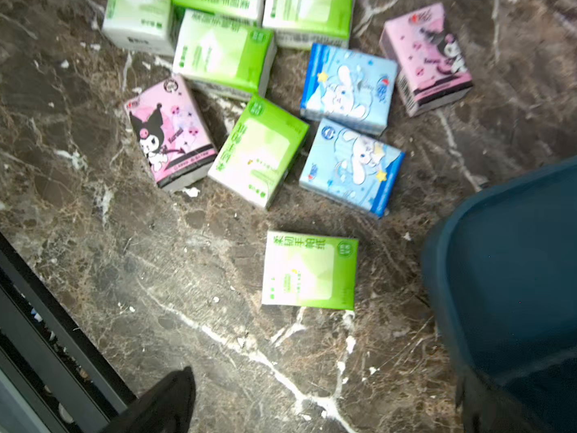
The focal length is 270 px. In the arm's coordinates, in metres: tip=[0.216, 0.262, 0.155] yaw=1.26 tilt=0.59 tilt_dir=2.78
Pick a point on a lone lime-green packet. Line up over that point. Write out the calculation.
Lone lime-green packet: pixel (310, 270)
Spot straight below the gripper: (318, 308)
Gap right in the picture ≈ -0.007 m
Gap up in the picture ≈ 0.031 m
Picture right, in the arm's axes = (cos(yaw), sin(yaw)) = (cos(1.26), sin(1.26)) = (0.306, 0.952)
Picture up, in the arm's axes = (-sin(yaw), cos(yaw)) = (-0.952, 0.306)
Move = gap right * picture right + gap up * picture up = -0.007 * (0.306, 0.952) + 0.031 * (-0.952, 0.306) = (-0.032, 0.003) m
Goal = tip + move = (0.216, 0.262) + (-0.032, 0.003) = (0.184, 0.265) m
Length of the move = sqrt((-0.032)^2 + 0.003^2) = 0.032 m
Lined up already (within 0.02 m)? 0.032 >= 0.02, so no
